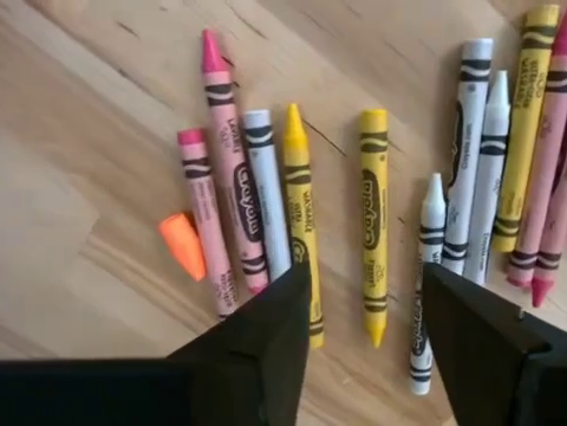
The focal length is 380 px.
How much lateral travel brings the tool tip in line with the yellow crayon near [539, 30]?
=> It's 0.05 m right.
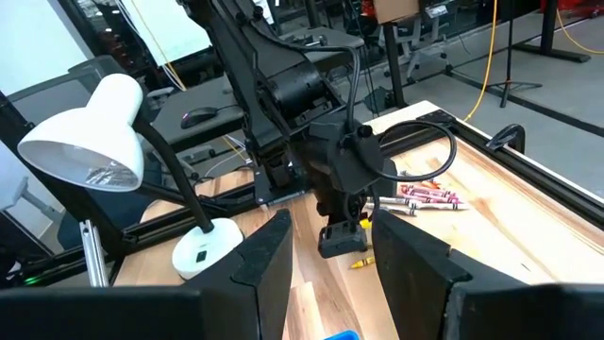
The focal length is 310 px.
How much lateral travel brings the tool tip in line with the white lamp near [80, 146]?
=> It's 0.25 m left.
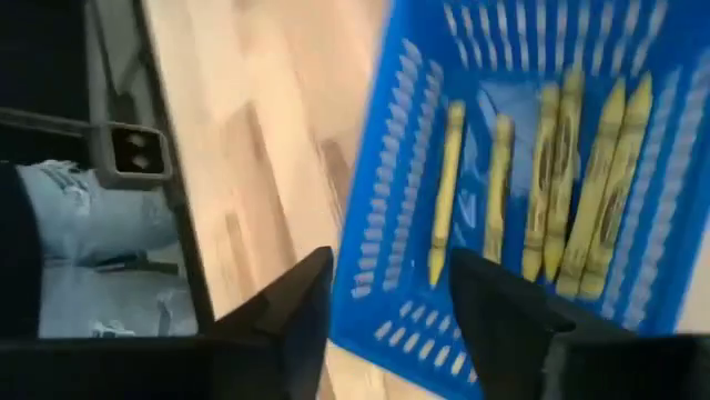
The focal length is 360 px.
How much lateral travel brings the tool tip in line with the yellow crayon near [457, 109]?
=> It's 0.04 m right.
